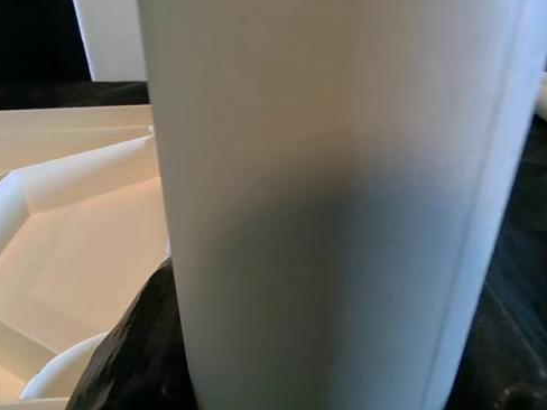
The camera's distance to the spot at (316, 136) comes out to 4.7 cm.
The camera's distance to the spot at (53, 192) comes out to 26.8 cm.
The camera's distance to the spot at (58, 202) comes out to 26.9 cm.
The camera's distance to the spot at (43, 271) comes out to 21.6 cm.
